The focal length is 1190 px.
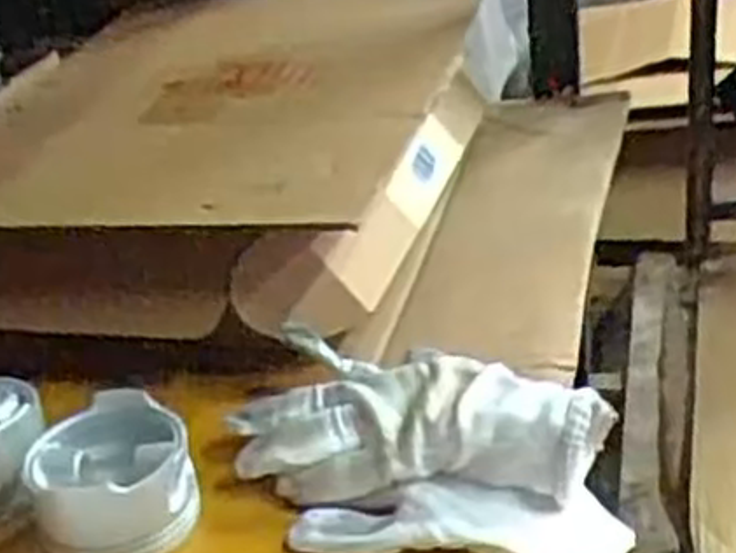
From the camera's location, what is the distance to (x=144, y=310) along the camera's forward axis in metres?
0.68

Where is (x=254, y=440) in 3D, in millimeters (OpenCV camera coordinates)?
(-57, 83, 604)

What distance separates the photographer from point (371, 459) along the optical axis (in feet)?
1.88

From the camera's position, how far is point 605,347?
6.350 ft

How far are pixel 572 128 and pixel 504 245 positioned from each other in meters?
0.21

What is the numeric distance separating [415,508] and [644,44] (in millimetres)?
1948

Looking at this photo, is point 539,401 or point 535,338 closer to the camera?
point 539,401

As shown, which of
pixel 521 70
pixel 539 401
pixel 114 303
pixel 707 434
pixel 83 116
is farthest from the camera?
pixel 521 70

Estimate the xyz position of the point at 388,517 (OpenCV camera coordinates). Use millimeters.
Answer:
(10, 115, 567)

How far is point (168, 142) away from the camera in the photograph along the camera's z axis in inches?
30.10

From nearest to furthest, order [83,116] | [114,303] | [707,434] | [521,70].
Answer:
[114,303]
[83,116]
[707,434]
[521,70]

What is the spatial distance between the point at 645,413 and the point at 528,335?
0.94 meters

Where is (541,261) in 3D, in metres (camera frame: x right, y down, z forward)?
(0.115, -0.010, 0.784)

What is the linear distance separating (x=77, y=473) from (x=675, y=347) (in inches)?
27.38

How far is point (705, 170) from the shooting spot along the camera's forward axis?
1.16 metres

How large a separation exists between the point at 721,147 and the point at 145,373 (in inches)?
27.39

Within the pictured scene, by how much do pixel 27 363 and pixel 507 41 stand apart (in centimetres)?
135.2

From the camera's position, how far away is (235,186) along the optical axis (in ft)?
2.24

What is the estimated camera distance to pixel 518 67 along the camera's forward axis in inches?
80.09

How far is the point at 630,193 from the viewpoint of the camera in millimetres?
1885

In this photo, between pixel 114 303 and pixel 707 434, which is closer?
pixel 114 303

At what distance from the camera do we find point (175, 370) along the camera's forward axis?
2.337 ft

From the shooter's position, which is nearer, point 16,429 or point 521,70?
point 16,429
